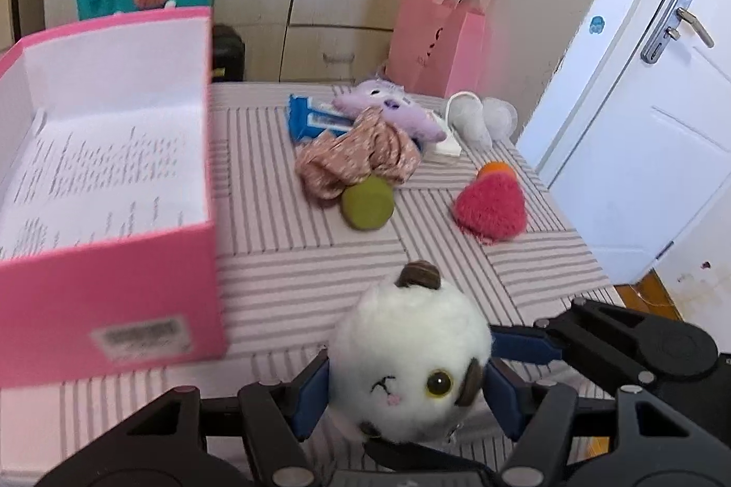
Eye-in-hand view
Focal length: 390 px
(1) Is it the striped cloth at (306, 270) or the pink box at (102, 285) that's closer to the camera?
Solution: The pink box.
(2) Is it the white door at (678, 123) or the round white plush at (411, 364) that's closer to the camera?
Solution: The round white plush.
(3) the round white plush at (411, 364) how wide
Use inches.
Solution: 3 in.
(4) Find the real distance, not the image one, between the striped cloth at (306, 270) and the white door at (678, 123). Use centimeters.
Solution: 95 cm.
